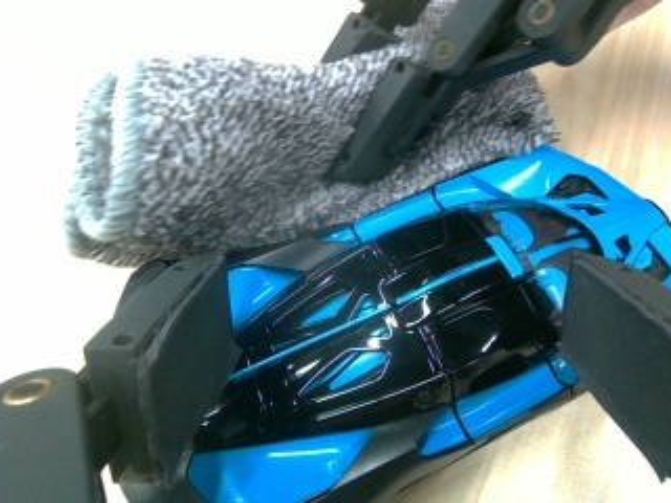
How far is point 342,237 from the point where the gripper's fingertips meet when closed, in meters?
0.02

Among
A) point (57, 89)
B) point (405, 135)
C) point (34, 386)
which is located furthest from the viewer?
point (57, 89)

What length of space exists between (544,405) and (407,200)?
0.06 m

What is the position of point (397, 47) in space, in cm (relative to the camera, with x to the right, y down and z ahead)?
(1.6, -5.4, 11.9)

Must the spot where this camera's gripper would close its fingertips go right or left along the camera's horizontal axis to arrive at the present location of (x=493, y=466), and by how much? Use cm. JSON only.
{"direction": "right", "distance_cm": 2.6}

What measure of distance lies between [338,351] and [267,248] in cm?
3.4

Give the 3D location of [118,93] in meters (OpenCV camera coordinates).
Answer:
(-0.045, -0.033, 0.097)

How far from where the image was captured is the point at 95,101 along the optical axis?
0.337 ft

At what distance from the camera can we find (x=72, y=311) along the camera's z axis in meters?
0.14

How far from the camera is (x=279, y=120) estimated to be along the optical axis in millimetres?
107

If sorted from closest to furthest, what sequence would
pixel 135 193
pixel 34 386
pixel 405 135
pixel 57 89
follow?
1. pixel 34 386
2. pixel 135 193
3. pixel 405 135
4. pixel 57 89

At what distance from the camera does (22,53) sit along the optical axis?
0.20 metres

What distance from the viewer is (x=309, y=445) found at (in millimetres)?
92

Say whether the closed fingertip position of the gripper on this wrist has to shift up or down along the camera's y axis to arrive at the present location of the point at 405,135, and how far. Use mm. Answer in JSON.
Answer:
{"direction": "up", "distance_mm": 38}

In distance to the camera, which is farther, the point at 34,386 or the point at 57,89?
the point at 57,89

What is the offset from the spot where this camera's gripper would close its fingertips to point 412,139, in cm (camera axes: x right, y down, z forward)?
(0.7, -3.8, 0.9)

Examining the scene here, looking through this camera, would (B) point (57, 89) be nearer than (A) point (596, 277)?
No

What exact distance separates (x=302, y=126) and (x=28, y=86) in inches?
5.76

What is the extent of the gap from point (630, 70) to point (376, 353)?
7.00 inches

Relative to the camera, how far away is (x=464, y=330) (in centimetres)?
10.1

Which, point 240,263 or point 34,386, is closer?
point 34,386

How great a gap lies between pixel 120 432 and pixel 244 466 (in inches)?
1.39

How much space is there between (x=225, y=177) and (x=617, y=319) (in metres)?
0.08

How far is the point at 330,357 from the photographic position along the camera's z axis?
9.7 centimetres

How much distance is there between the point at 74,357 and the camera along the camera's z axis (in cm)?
13.1

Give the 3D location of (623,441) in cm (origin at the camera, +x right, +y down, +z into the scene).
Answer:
(7.5, 4.9, 11.4)

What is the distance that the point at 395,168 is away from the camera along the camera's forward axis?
0.13m
